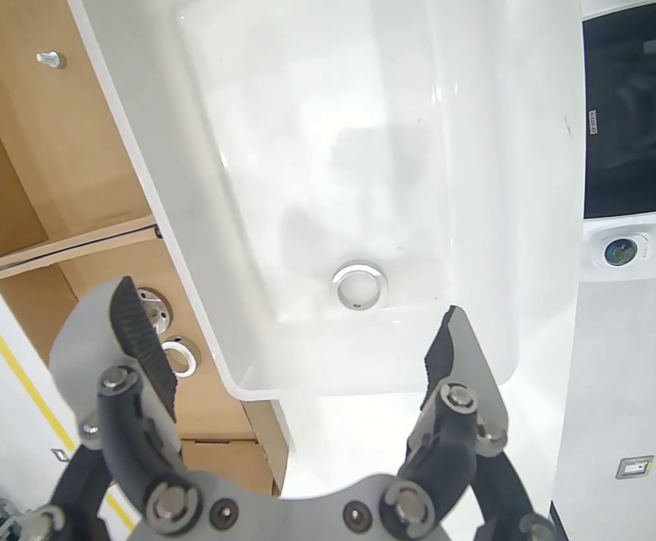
> Estimate, in the real 3D scene, the distance from pixel (343, 297) to pixel (13, 377). (in millimetres) A rough figure will do. Reply in plain English.
The distance separating pixel (343, 297) and pixel (13, 377) is roughly 2217 millimeters.
> Estimate, in the real 3D scene, the distance from pixel (606, 518) to pixel (367, 441). (in millimetres) A rough figure will do. Reply in plain English.
The distance separating pixel (606, 518) and pixel (367, 441) is roughly 1535 millimeters.
> Estimate, in the real 3D scene, the distance from pixel (449, 238) to pixel (549, 378). (in millimetres) A rough figure will do. Reply in plain English.
The distance separating pixel (449, 238) and pixel (549, 378) is roughly 162 millimeters.
> Tell me which of pixel (343, 297) and pixel (606, 518) is more distant from the lens. Reply in plain English.
Between pixel (343, 297) and pixel (606, 518), the greater distance from the camera belongs to pixel (606, 518).
> How far off is pixel (549, 378) from whoever took this picture in millimetres? A rough figure will do. Reply in plain English.
From the viewpoint of this photo, pixel (549, 378) is 292 millimeters away.
> So how far away from us is pixel (13, 377) in this picture in millimetres? A rough figure will do. Reply in plain English.
In this image, the depth of pixel (13, 377) is roughly 1474 millimeters.
> Depth estimate for pixel (367, 441), please. (in millimetres) A rough figure will do. Reply in plain English.
Along the camera's viewing axis, pixel (367, 441) is 355 millimeters out.
